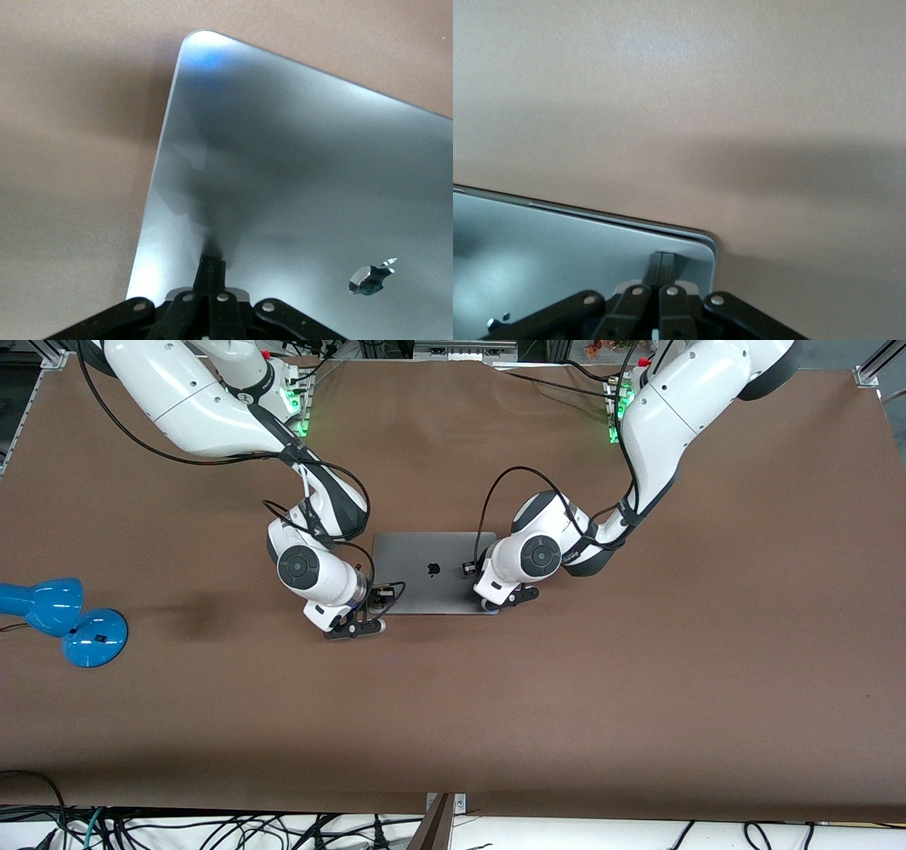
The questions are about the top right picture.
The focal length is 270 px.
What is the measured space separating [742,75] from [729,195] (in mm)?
67

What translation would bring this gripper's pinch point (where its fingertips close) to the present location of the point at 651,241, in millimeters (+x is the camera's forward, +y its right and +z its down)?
(5, -7, -17)

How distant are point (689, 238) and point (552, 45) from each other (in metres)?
0.142

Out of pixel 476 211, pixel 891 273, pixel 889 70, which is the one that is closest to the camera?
pixel 889 70

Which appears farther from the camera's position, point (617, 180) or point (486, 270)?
point (486, 270)

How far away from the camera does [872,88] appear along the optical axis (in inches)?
5.30

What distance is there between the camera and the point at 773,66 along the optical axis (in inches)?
5.56

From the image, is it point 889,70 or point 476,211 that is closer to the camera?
point 889,70

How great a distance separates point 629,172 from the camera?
0.558 ft

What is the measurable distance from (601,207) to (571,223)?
21 millimetres

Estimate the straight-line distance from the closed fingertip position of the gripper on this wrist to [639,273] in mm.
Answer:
21

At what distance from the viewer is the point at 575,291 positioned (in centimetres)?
18.9

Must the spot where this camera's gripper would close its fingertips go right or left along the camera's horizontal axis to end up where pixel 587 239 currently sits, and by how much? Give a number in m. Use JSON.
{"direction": "left", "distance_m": 0.050}

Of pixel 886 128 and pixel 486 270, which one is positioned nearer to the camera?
pixel 886 128

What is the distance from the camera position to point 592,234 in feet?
0.577

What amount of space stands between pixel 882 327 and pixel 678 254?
0.127 metres

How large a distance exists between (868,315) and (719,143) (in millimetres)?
134

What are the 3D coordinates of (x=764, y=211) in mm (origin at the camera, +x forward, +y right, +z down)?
(159, 48, 23)

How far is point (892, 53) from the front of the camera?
0.426 feet

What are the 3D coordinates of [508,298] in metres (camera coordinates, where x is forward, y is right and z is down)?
(0.204, -0.130, 0.095)

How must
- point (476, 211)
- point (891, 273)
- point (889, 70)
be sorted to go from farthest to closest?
point (476, 211)
point (891, 273)
point (889, 70)

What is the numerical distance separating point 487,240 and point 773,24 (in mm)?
231

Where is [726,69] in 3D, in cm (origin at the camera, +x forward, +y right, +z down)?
(14.6, 2.4, -5.4)

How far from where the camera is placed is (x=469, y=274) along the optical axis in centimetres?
20.7

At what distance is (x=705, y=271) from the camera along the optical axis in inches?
6.48

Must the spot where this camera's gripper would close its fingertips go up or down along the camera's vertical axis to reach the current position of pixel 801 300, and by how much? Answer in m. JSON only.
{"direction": "down", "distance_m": 0.019}

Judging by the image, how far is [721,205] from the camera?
0.163m
